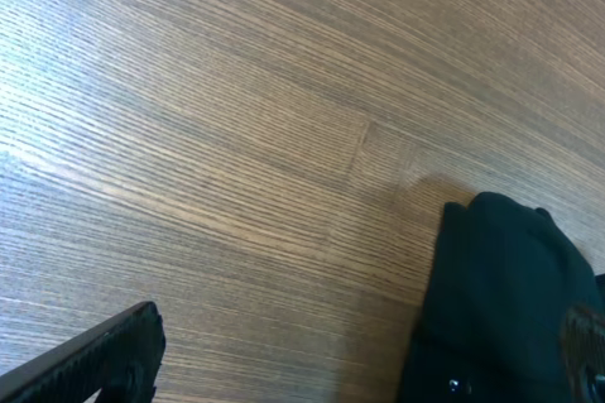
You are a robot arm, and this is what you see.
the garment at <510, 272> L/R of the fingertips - right
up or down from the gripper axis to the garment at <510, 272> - down
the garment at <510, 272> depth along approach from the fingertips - 12.5 centimeters
